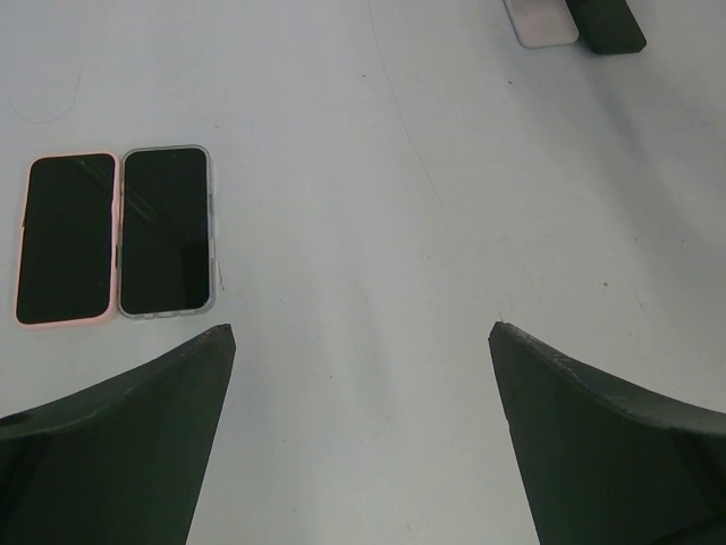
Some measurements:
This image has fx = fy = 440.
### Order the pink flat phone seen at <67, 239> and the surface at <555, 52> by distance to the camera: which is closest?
the pink flat phone seen at <67, 239>

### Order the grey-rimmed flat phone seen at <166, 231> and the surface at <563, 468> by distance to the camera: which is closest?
the surface at <563, 468>

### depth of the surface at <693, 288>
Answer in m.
~0.401 m

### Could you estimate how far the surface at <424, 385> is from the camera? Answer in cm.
~35.6 cm

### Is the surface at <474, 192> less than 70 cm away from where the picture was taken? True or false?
true

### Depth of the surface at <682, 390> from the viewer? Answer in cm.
~37.3 cm

